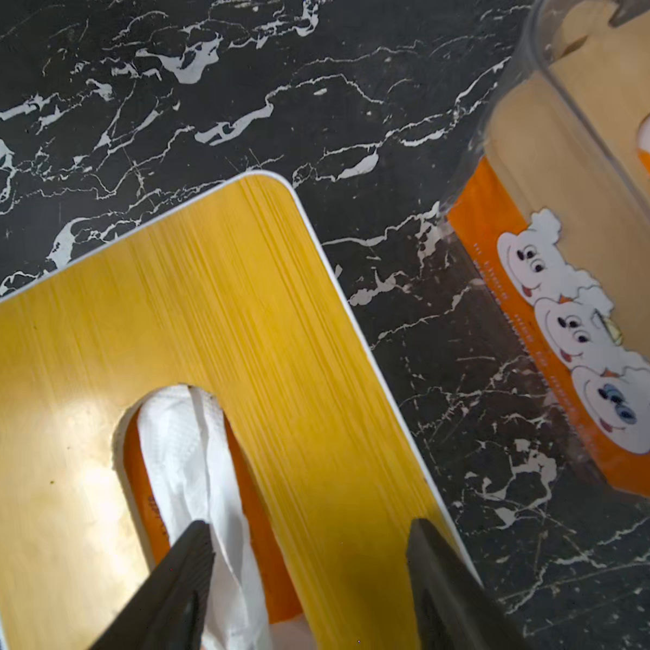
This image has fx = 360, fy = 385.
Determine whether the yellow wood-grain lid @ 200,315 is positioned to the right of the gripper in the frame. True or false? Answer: False
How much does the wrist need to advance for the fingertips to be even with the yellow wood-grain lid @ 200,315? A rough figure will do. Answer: About 0.04 metres, forward only.
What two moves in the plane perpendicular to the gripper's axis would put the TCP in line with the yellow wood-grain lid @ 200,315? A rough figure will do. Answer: It's 0.04 metres to the left and 0.04 metres up.
